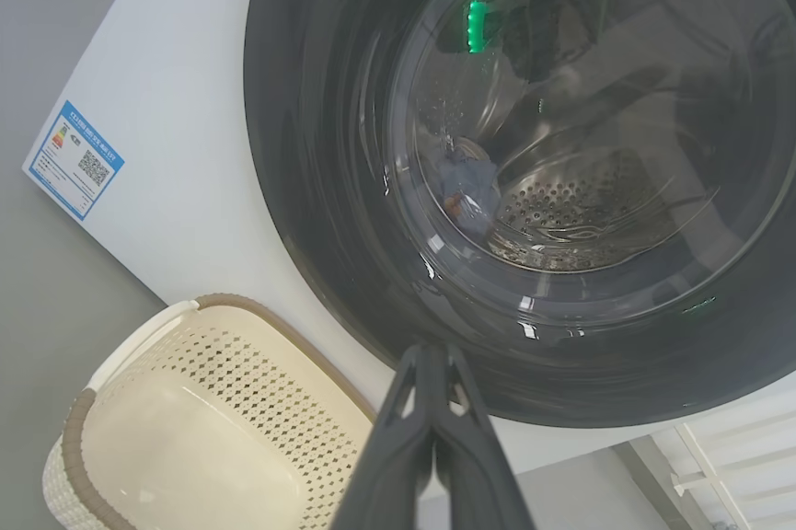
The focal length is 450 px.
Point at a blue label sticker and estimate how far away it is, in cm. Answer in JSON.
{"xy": [73, 160], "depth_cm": 40.0}
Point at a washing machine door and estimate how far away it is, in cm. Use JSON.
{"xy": [602, 155], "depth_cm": 35.8}
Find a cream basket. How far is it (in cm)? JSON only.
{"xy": [73, 432], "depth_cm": 25.5}
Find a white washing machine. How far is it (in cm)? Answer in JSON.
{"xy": [179, 155], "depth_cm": 37.6}
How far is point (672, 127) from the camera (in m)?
0.333
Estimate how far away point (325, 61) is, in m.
0.293
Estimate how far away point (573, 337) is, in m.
0.381
